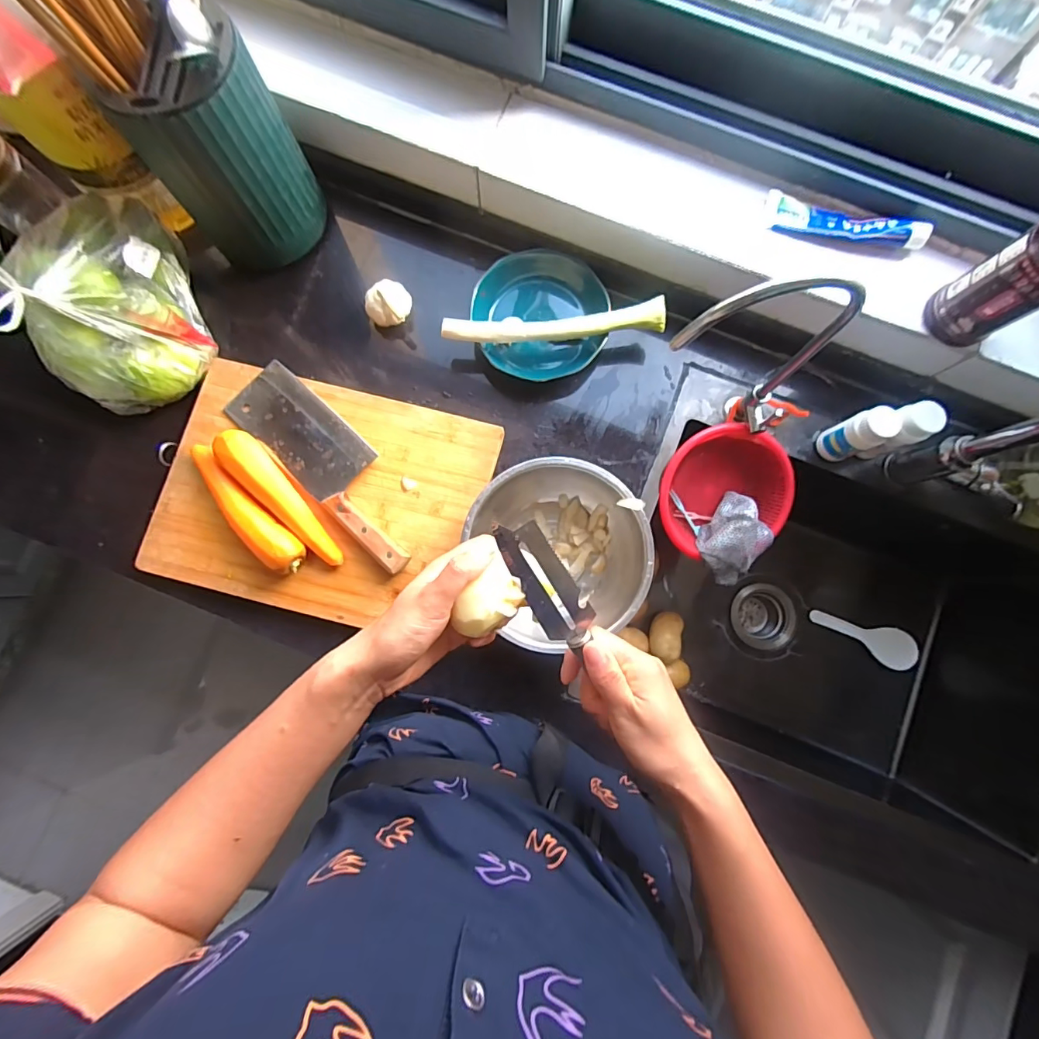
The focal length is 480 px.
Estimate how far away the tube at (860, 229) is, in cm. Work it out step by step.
Opposite edges: (766, 208), (928, 242)
Real size across the view ≈ 18.3 cm
Apparent size = √((928 − 766)² + (242 − 208)²) = 166 px
Distance = focal length × real size / apparent size = 480 × 18.3 / 166 = 52.9 cm
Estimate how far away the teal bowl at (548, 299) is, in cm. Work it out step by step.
Opposite edges: (469, 310), (610, 310)
Real size across the view ≈ 17.6 cm
Apparent size = 610 − 469 = 141 px
Distance = focal length × real size / apparent size = 480 × 17.6 / 141 = 59.9 cm
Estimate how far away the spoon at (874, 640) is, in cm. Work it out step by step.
Opposite edges: (812, 609), (912, 669)
Real size across the view ≈ 18.2 cm
Apparent size = √((912 − 812)² + (669 − 609)²) = 117 px
Distance = focal length × real size / apparent size = 480 × 18.2 / 117 = 74.7 cm
